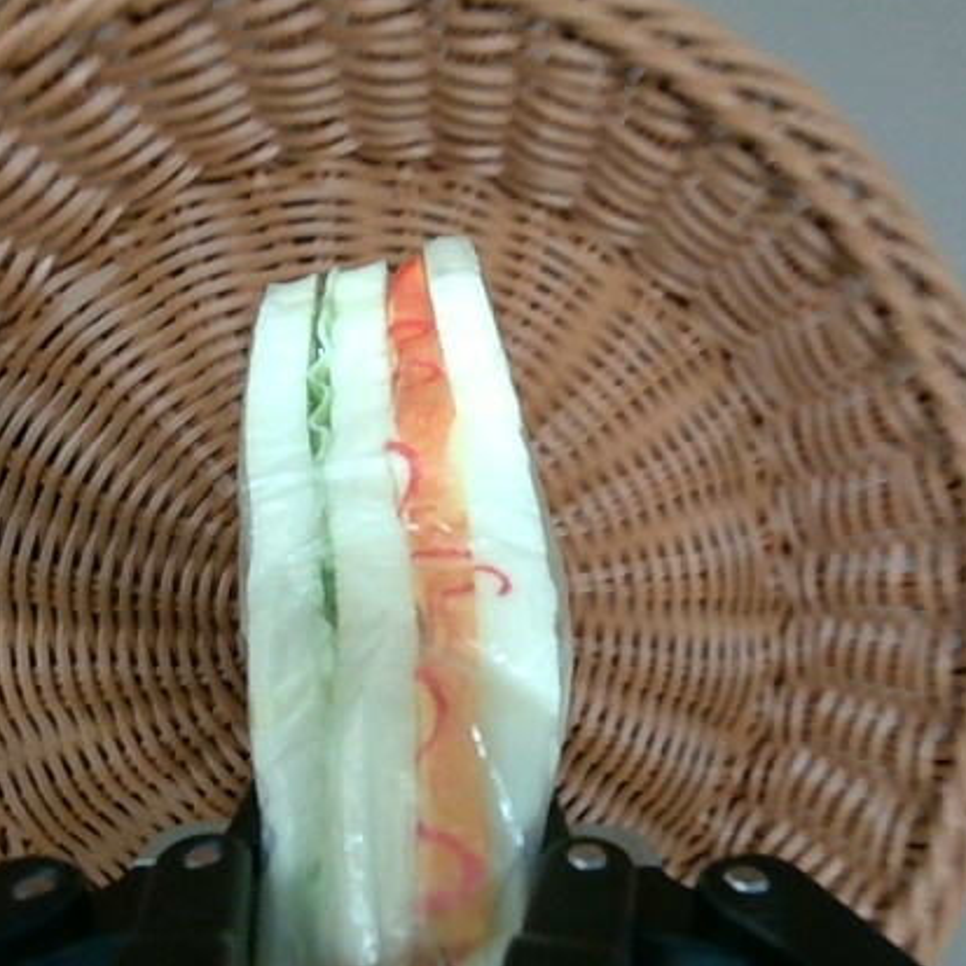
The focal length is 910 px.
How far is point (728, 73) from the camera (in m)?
0.181
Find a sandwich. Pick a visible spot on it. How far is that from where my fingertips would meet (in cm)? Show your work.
Where the fingertips would meet: pixel (413, 782), depth: about 16.3 cm
Sandwich: pixel (408, 667), depth: about 13.3 cm
Forward = object depth - fingertip depth = 13.3 - 16.3 = -3.0 cm
Right of the fingertips: about 0.1 cm
Down from the fingertips: about -2.7 cm
Total distance = sqrt(forward^2 + right^2 + down^2) = sqrt((-3.0)^2 + 0.1^2 + (-2.7)^2) = 4.0 cm
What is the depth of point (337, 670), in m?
0.133
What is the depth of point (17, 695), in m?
0.225
